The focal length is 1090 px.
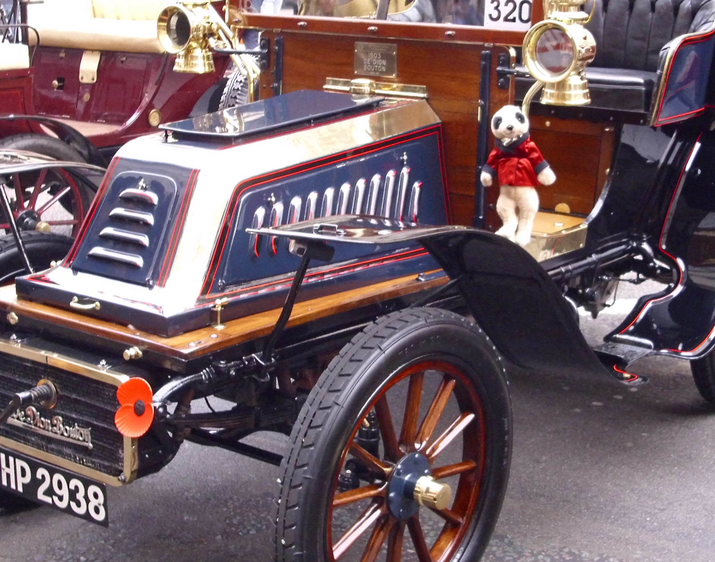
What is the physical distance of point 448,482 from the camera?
11.3ft

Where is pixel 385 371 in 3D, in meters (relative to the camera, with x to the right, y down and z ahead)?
(0.06, 0.20, 2.43)

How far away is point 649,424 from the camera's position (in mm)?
4043

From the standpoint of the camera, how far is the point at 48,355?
8.44ft

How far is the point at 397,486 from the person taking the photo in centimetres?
258

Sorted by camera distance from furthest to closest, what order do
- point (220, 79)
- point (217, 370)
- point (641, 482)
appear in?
point (220, 79)
point (641, 482)
point (217, 370)

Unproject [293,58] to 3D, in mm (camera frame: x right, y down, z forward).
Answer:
(-215, -750, 3670)

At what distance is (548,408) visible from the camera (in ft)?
13.7

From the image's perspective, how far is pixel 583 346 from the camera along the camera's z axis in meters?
3.05

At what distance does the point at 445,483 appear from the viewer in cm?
285

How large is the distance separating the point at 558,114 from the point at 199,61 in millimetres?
1297

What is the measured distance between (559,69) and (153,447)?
4.95 feet

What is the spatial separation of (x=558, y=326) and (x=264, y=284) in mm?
832

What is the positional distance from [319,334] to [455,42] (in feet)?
3.45

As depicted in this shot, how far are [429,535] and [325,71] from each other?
1.53 m

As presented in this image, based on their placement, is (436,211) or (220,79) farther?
(220,79)

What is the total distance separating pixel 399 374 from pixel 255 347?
1.28 feet

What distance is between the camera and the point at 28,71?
5618 mm

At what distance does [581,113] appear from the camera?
12.9 feet

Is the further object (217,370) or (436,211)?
(436,211)

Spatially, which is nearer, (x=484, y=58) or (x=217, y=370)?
(x=217, y=370)

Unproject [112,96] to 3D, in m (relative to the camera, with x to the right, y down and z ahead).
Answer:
(-1.45, -1.09, 6.47)

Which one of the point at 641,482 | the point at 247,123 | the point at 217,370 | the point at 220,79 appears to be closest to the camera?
the point at 217,370
